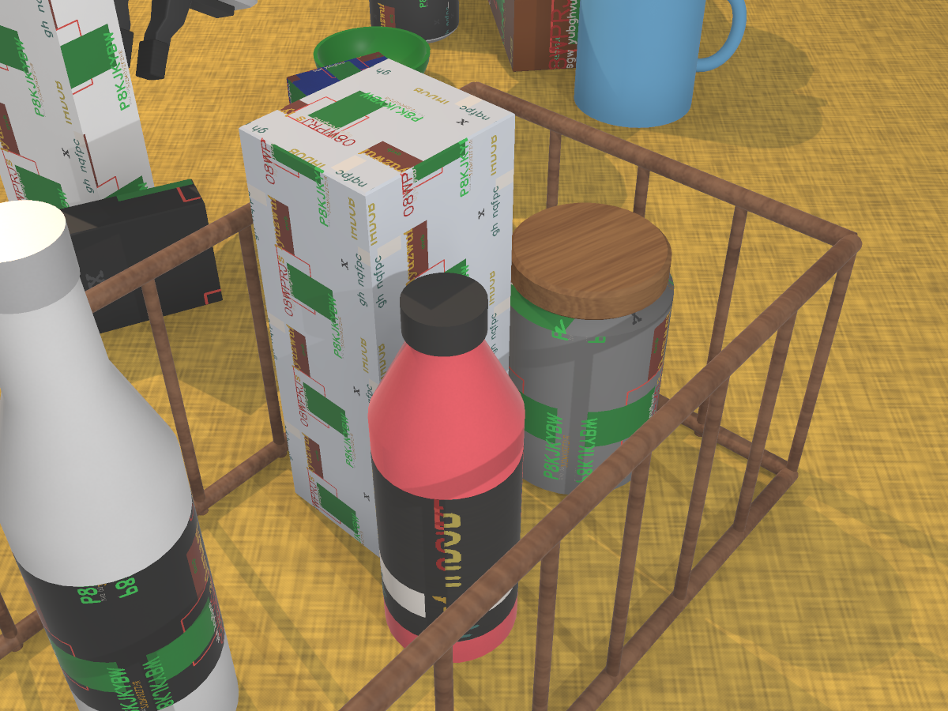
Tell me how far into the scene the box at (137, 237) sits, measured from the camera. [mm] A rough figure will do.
603 millimeters
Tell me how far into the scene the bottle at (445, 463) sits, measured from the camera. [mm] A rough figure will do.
388 millimeters
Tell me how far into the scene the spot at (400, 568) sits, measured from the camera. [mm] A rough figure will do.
436 millimeters
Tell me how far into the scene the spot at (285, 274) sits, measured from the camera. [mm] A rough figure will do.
438 millimeters
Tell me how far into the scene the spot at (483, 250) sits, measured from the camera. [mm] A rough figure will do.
442 millimeters
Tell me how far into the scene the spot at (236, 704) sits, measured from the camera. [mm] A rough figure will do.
450 millimeters
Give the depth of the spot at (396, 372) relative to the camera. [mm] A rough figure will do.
391 millimeters
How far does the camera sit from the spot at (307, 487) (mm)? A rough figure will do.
524 millimeters
